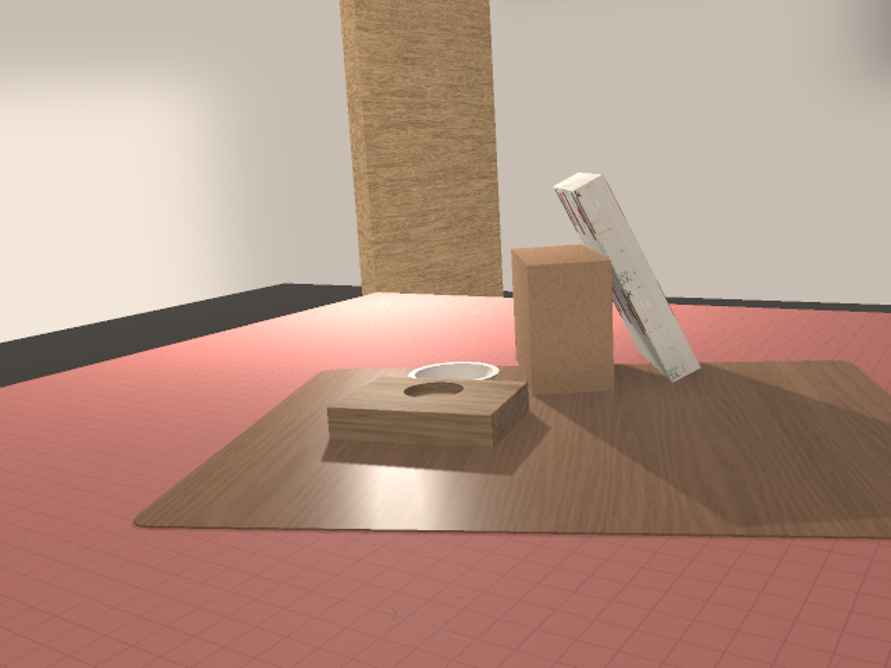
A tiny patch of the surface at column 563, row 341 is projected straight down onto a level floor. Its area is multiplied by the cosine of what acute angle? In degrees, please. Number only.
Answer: 90
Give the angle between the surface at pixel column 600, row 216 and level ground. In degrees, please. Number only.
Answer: 90
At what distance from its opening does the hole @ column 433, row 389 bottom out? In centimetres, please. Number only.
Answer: 0.5
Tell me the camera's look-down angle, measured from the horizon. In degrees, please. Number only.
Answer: 11
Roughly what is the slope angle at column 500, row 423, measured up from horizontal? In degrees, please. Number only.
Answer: 90
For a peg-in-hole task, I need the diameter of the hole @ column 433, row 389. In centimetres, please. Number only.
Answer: 4.1
